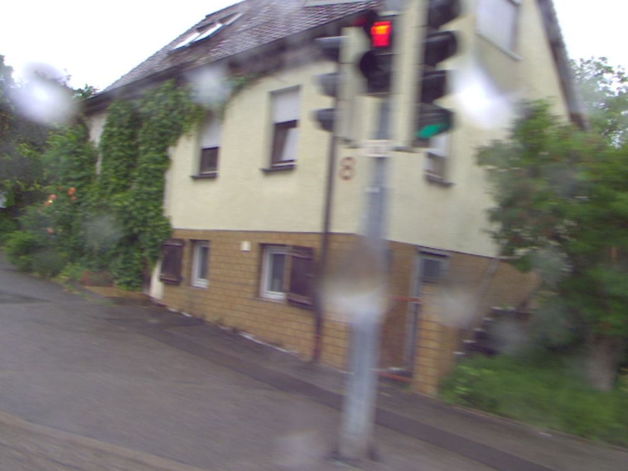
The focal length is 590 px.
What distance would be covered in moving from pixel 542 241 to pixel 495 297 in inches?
103

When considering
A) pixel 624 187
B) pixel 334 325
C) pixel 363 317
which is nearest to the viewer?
pixel 363 317

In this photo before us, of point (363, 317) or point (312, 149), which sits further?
point (312, 149)

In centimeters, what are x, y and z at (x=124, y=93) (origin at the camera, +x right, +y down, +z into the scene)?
(-404, -291, 1272)

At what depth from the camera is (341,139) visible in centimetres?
443

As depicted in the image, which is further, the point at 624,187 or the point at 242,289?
the point at 242,289

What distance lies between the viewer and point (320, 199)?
831cm

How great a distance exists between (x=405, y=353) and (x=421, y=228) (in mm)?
1781

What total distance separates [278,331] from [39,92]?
15.3 metres

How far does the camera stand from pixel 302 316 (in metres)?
8.30

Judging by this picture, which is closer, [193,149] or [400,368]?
[400,368]

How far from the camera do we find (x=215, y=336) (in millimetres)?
8986

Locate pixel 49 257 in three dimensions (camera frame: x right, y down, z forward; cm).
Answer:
(-576, 47, 1284)

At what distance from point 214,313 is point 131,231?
315cm

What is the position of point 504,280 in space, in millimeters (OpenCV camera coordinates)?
(3366, 771, 10505)

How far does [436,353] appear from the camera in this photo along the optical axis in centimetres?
689

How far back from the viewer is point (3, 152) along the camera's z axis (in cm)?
1839

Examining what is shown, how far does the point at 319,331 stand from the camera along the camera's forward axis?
7961 mm

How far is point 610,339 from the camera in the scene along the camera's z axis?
7168 mm

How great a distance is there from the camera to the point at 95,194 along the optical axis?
42.6ft

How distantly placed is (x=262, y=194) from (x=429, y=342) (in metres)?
3.63

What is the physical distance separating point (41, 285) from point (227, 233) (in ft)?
15.0

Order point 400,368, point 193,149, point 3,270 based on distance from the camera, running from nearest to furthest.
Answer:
point 400,368
point 193,149
point 3,270
